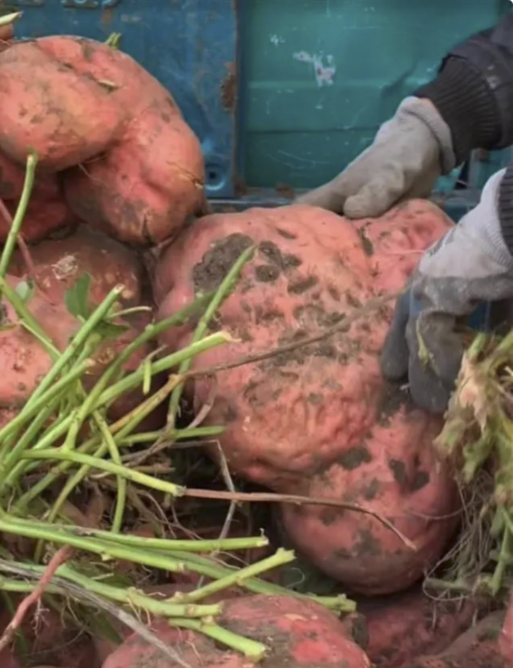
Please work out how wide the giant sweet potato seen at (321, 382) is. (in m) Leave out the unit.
0.30
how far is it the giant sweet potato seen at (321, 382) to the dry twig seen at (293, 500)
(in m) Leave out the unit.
0.18
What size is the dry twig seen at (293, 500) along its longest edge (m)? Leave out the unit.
0.20
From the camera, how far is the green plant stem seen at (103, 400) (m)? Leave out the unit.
1.35
